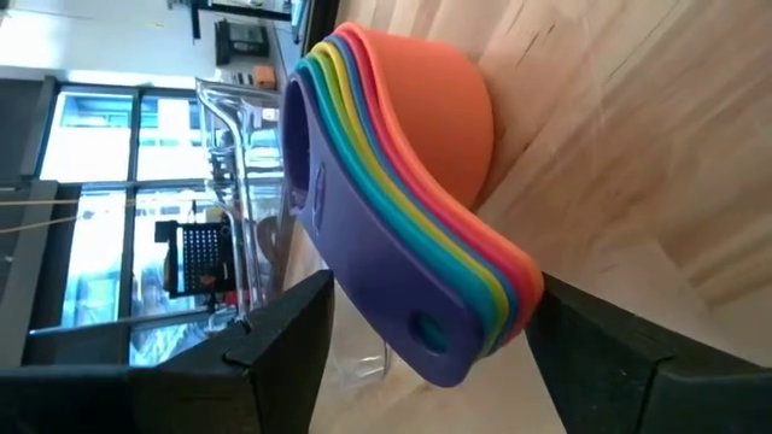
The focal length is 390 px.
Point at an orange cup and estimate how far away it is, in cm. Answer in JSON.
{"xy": [436, 109], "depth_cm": 12.2}
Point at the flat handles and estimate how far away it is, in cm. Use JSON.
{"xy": [446, 315], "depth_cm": 8.0}
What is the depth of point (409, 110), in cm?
11.5
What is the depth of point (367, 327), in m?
0.242
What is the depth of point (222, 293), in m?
2.269
